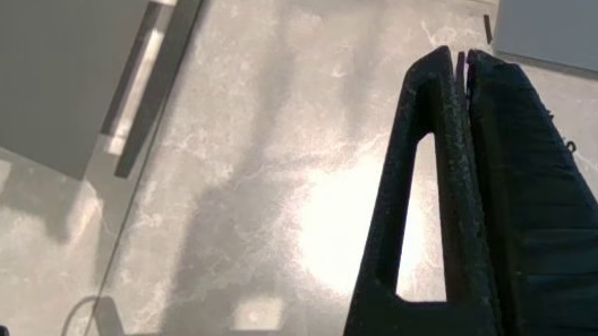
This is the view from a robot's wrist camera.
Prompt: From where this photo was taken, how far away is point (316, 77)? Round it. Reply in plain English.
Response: From the viewpoint of this photo, point (316, 77) is 0.90m away.

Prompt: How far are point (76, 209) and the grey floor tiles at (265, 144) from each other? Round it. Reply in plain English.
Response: The real-world distance between point (76, 209) and the grey floor tiles at (265, 144) is approximately 0.24m.

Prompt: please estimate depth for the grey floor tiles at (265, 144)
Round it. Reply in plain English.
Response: The scene depth at the grey floor tiles at (265, 144) is 0.90m.

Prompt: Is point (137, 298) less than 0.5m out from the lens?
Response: Nope

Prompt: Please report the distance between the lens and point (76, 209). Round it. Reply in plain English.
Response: The distance between the lens and point (76, 209) is 0.93m.

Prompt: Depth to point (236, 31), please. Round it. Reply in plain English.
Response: From where the picture was taken, point (236, 31) is about 0.93m away.

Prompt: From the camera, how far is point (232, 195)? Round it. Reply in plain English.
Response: Relative to the camera, point (232, 195) sits at a depth of 0.90m.

